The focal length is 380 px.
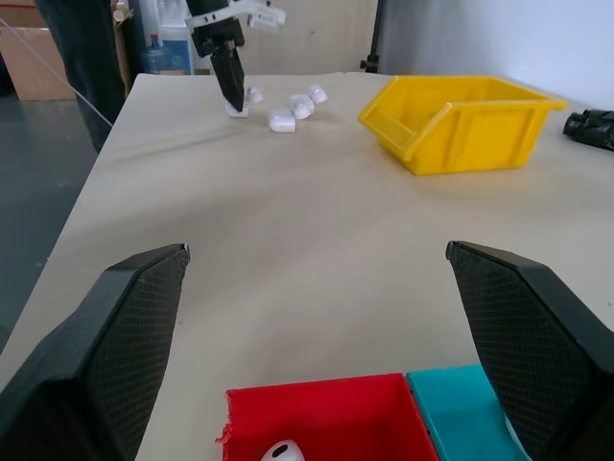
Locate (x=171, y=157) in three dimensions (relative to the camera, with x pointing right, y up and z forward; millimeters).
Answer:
(-138, 76, 404)

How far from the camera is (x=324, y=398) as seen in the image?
15.0 cm

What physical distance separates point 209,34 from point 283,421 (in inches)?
16.46

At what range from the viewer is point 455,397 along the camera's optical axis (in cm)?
16.2

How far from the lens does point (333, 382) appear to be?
0.147 metres

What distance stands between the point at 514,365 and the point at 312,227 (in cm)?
23.6

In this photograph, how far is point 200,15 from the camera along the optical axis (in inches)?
16.37

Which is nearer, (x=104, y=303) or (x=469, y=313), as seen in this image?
(x=104, y=303)

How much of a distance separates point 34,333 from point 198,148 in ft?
0.889

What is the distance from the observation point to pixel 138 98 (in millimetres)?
578

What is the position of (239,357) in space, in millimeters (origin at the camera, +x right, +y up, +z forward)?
(-32, -67, 196)

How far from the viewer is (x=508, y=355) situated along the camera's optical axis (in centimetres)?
7.4

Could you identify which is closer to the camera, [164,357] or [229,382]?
[164,357]

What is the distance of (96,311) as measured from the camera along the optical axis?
64 millimetres

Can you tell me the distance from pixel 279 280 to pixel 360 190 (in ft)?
0.500

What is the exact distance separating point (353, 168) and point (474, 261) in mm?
324

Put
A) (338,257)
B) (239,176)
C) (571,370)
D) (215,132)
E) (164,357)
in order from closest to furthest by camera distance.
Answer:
(571,370) → (164,357) → (338,257) → (239,176) → (215,132)

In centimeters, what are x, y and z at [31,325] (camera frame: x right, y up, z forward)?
(-15.0, -5.4, 20.8)

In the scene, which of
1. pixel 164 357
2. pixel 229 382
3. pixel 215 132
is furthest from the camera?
pixel 215 132

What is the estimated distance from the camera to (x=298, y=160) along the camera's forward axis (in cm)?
41.3

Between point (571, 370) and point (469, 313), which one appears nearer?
point (571, 370)

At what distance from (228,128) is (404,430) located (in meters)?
0.421

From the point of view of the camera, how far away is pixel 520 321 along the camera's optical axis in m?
0.071
